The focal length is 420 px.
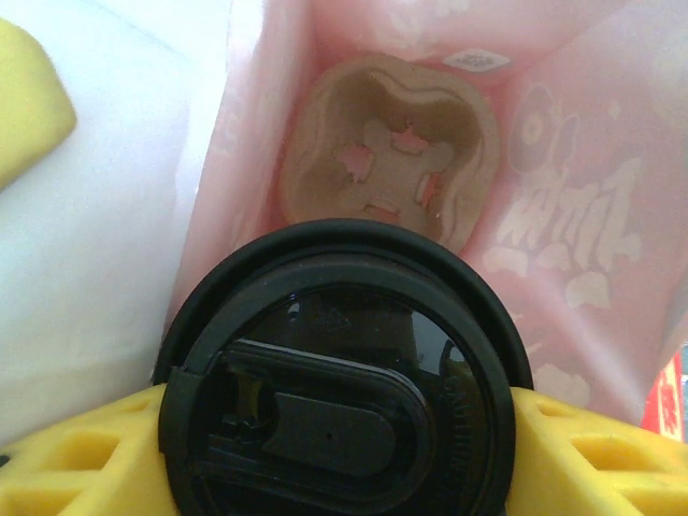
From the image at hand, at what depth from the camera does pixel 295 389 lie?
7.9 cm

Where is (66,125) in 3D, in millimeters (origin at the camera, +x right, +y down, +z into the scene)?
(-43, -20, 63)

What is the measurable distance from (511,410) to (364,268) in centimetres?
3.9

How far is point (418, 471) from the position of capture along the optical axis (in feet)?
0.252

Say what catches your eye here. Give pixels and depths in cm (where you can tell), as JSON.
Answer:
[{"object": "brown cardboard cup holder", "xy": [392, 161]}, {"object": "black lid", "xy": [344, 376], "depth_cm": 7.7}]

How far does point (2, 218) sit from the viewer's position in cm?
6.7

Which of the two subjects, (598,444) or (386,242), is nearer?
(598,444)

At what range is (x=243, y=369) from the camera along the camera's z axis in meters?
0.079

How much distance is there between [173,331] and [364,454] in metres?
0.047

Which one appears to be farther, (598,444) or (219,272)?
(219,272)

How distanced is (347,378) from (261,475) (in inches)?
0.93

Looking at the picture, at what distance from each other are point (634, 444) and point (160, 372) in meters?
0.091

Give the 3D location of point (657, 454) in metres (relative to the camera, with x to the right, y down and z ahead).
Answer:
(0.049, 0.032, 0.066)

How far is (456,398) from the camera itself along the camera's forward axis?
0.265 ft

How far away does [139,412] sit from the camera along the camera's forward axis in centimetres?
7.9

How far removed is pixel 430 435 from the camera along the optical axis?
77 millimetres

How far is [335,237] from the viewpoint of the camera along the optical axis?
91 mm
